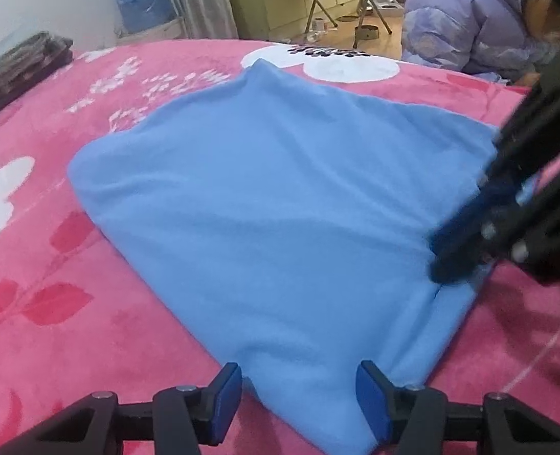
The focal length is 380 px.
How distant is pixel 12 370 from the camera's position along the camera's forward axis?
18.4 centimetres

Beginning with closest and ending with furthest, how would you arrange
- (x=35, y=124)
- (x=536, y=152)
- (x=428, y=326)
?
(x=536, y=152) < (x=428, y=326) < (x=35, y=124)

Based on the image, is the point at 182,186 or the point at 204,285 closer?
the point at 204,285

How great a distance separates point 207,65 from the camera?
0.46 metres

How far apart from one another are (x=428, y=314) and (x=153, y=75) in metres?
0.47

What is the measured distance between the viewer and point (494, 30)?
24.27 inches

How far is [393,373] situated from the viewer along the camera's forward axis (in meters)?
0.15

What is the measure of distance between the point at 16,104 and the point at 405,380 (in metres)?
0.87

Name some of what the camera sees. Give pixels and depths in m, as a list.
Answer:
- pink floral blanket (14,250): 0.274 m

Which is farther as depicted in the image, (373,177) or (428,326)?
(373,177)

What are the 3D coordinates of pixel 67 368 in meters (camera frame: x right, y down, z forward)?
(-0.121, 0.075, 0.181)

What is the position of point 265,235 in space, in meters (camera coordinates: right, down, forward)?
(-0.008, 0.004, 0.212)

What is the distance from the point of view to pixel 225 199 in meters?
0.24

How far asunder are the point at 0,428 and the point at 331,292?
0.686ft

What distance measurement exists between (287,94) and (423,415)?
0.915 ft

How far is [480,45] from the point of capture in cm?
66.0

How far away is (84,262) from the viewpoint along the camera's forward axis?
24.0 centimetres

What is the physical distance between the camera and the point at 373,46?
1.90 metres
